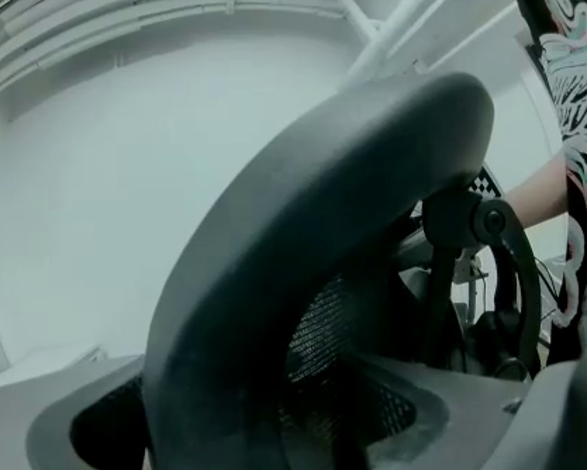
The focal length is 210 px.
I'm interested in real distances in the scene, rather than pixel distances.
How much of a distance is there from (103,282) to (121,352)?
1.535 ft

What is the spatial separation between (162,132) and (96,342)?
4.651 ft

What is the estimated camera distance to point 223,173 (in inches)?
48.25

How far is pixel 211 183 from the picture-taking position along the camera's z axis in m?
1.20

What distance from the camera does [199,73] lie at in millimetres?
1218

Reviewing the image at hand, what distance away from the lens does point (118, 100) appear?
3.362 ft

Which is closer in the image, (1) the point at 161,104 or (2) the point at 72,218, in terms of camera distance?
(2) the point at 72,218

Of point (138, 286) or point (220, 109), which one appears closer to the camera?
point (138, 286)

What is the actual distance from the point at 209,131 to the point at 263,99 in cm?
45.8

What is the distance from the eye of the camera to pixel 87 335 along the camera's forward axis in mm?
855

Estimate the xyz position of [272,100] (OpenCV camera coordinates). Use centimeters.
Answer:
(-11.6, -94.3, 137.3)

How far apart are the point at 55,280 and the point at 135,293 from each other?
1.968 ft

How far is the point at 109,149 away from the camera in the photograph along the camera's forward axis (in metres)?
1.00

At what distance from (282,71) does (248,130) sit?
613 millimetres

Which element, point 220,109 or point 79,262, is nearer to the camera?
point 79,262

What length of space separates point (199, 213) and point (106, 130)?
0.88 meters

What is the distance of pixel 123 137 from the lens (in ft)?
3.38

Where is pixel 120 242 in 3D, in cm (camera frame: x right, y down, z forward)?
(-100.6, 2.8, 99.2)

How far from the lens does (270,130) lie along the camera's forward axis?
1350 mm

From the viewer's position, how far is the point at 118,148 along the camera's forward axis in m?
1.02

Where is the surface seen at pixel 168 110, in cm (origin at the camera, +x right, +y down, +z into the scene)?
(-77.2, -83.9, 113.6)
